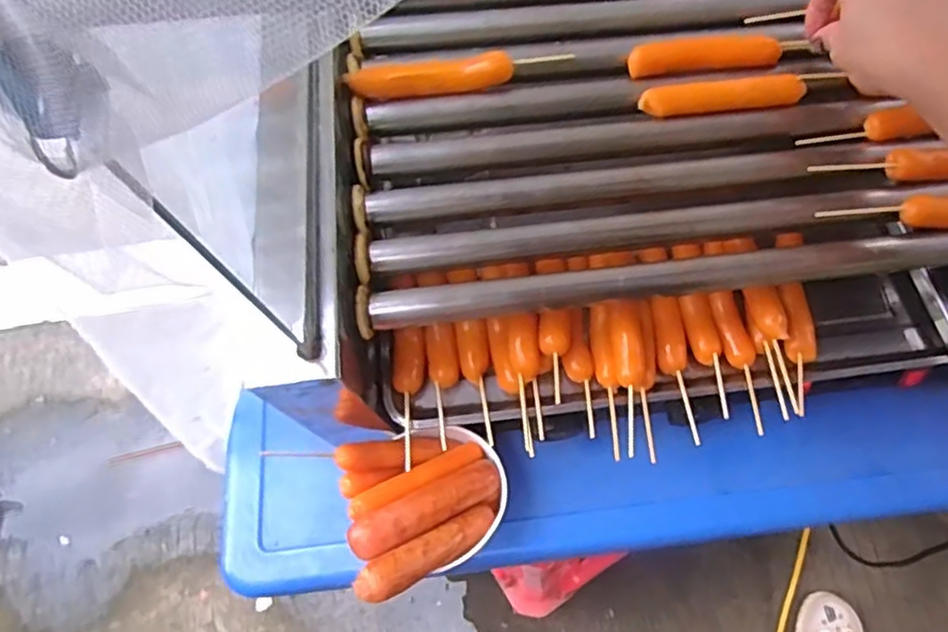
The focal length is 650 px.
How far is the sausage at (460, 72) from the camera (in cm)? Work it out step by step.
Endpoints: (344, 82), (575, 59)
Actual size ≈ 16.3 cm
Size in pixels = √((575 - 344)² + (82 - 59)²) = 232 px
Distance from the camera = focal length × actual size / size in pixels = 650 × 16.3 / 232 = 45.7 cm
